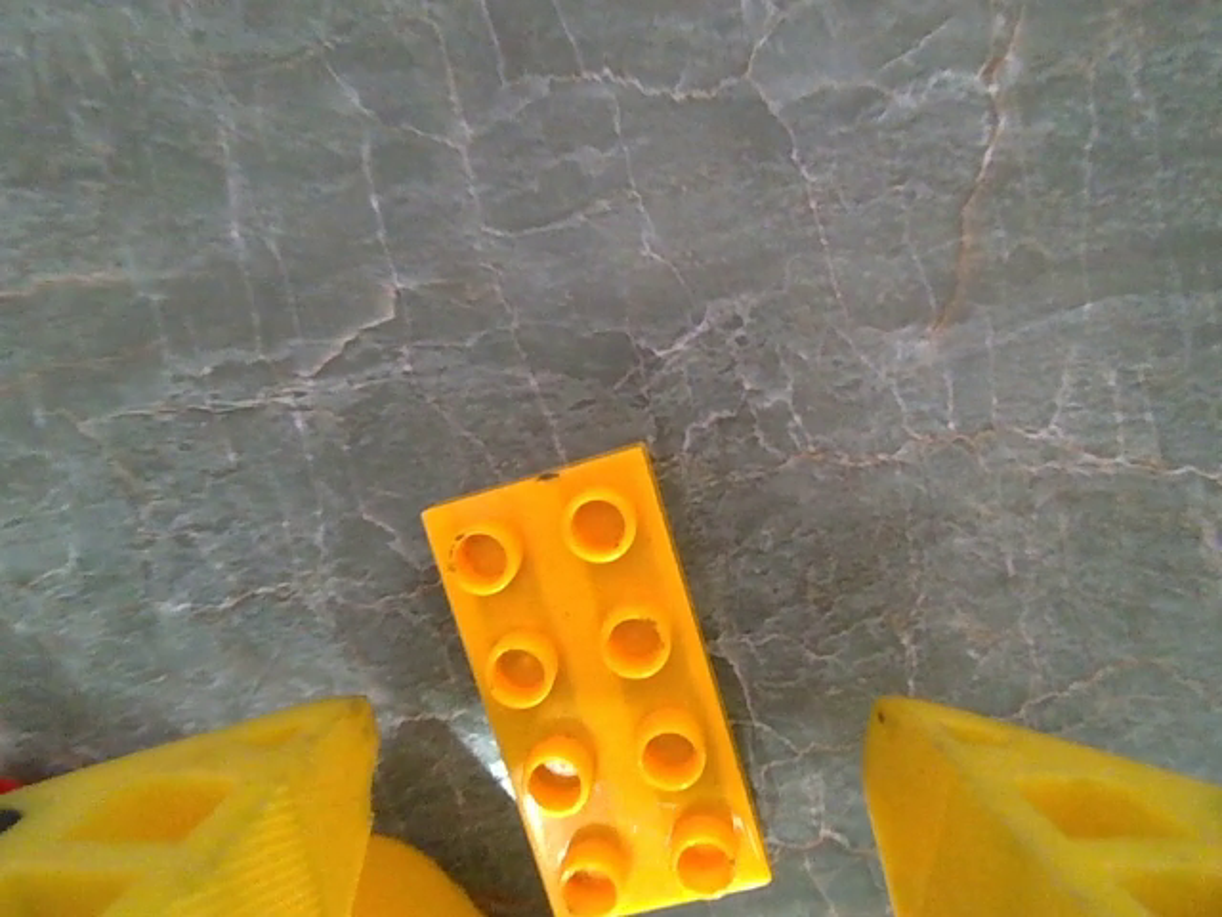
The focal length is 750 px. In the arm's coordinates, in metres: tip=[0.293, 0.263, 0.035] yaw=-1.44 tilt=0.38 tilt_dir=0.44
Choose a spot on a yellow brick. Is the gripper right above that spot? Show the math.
Yellow brick: pixel (596, 677)
Where the gripper would land: (627, 710)
Gap right in the image ≈ -0.004 m
Gap up in the image ≈ 0.005 m
Image right, in the arm's axes = (cos(yaw), sin(yaw)) = (cos(-1.44), sin(-1.44)) = (0.130, -0.991)
Image up, in the arm's axes = (-sin(yaw), cos(yaw)) = (0.991, 0.130)
Move = gap right · image right + gap up · image up = -0.004 · (0.130, -0.991) + 0.005 · (0.991, 0.130) = (0.004, 0.005) m
New position = tip + move = (0.293, 0.263) + (0.004, 0.005) = (0.297, 0.268) m
Length of the move = √(0.004² + 0.005²) = 0.006 m
Lined up (within 0.02 m)? 0.006 < 0.02, so yes
